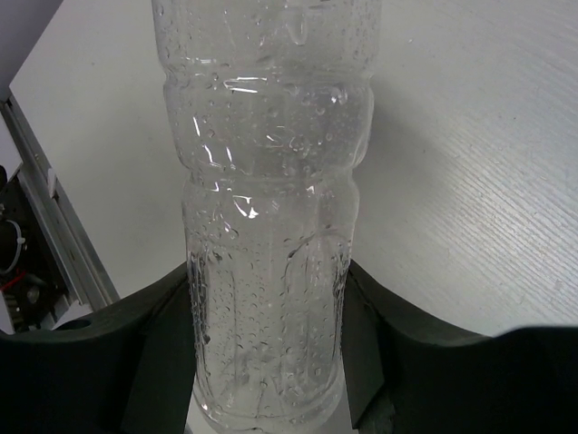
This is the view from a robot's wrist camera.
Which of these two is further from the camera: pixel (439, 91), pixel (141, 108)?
Pixel (141, 108)
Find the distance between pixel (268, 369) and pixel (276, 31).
10.4 cm
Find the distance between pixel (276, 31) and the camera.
9.6 cm
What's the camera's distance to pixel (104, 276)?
37.8 cm
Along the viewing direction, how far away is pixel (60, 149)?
45.9 cm
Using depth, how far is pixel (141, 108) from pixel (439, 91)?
31.3 cm
